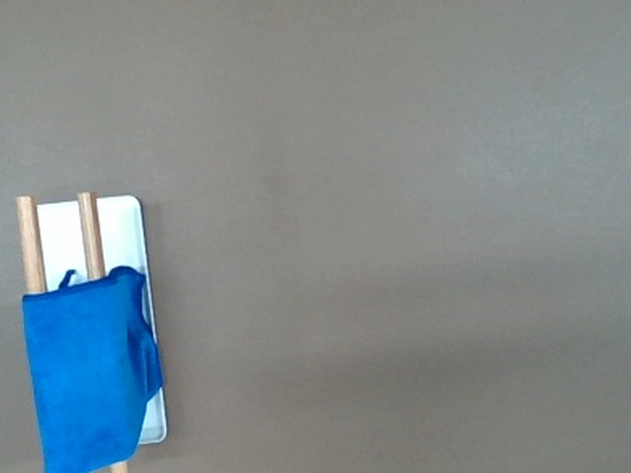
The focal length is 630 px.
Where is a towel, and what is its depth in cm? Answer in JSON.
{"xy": [86, 375], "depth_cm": 48.6}
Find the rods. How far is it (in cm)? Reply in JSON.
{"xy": [26, 239], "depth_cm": 46.6}
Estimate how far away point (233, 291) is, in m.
0.606
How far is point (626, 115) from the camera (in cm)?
60.0
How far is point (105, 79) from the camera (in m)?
0.586
